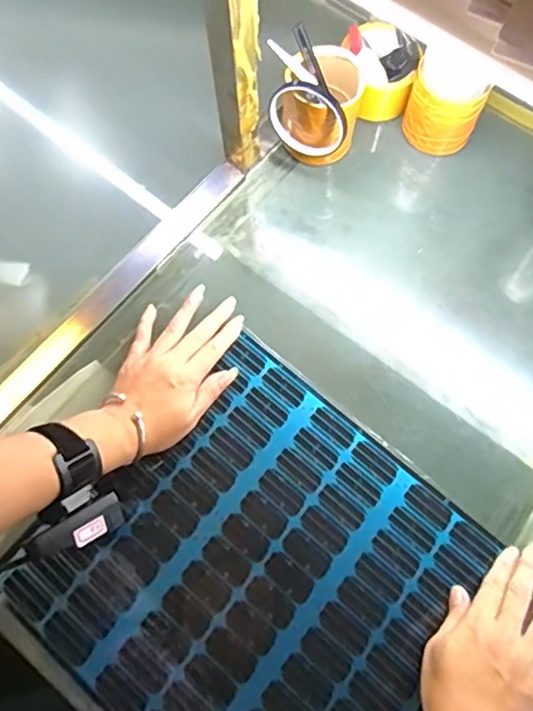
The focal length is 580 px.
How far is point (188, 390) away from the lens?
1.778ft

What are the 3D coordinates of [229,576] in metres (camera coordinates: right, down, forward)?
(-0.030, 0.191, 0.535)

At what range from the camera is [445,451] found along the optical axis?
21.81 inches

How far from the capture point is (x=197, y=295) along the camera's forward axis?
59.3 cm

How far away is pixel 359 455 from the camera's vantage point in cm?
55.9

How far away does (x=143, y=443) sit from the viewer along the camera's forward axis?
521 mm

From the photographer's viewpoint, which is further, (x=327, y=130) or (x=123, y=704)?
(x=327, y=130)

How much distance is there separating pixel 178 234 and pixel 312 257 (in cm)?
14.9

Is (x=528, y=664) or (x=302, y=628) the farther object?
(x=302, y=628)

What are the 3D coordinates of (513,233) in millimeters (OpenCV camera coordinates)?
(286, -142, 637)

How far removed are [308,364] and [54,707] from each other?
474 millimetres

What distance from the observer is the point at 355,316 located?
23.93 inches

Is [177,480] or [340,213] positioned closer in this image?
[177,480]

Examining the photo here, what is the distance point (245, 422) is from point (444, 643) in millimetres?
249

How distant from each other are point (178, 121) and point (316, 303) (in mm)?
438

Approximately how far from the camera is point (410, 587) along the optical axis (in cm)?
52.7

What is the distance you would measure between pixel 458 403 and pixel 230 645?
0.996ft

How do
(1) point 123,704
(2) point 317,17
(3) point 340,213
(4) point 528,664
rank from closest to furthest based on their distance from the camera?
(4) point 528,664 → (1) point 123,704 → (3) point 340,213 → (2) point 317,17

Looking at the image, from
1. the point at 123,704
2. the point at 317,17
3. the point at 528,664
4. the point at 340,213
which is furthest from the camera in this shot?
the point at 317,17

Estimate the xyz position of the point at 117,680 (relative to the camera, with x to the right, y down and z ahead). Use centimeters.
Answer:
(-12.0, 26.3, 51.5)

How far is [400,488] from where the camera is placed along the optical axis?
549 mm

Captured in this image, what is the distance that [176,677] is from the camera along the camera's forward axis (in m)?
0.515

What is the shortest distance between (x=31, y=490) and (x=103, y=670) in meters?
0.182
